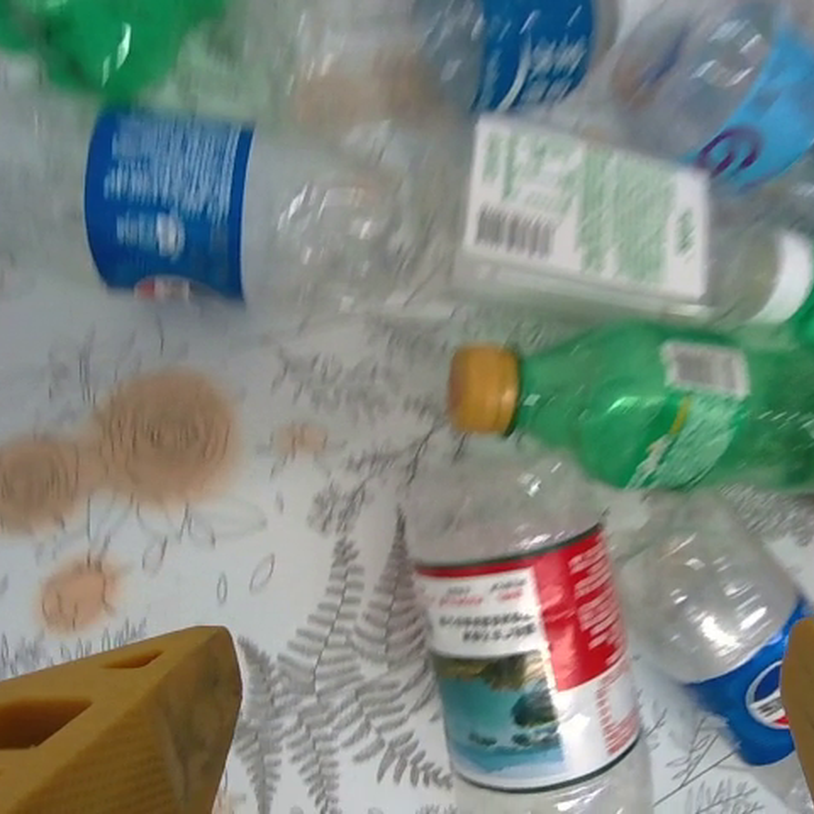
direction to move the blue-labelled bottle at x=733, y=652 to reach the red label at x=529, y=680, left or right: left
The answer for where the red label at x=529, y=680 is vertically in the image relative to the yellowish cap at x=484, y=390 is down.
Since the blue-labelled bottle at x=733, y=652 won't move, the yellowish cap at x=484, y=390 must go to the right in the image to meet it.
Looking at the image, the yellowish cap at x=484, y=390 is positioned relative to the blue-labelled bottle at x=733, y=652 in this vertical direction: up.
